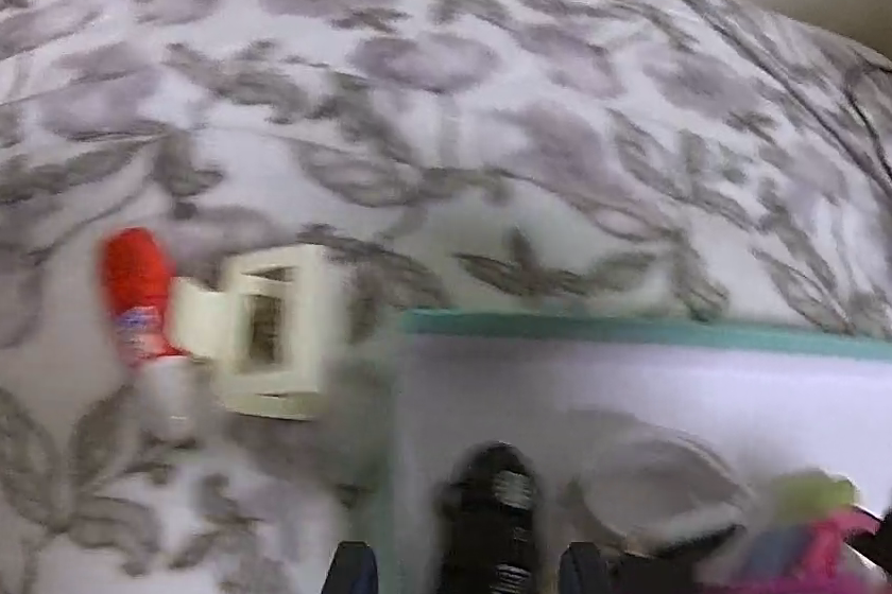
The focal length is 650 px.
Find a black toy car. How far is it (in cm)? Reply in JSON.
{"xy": [482, 569], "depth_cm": 17.5}
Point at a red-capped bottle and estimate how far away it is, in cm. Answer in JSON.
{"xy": [139, 314], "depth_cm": 19.1}
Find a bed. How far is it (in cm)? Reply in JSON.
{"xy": [41, 91], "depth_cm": 23.5}
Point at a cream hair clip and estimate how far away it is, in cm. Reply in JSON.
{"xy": [270, 341], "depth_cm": 19.5}
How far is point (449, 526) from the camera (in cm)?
19.7
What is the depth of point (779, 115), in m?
0.327
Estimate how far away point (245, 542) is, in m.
0.193
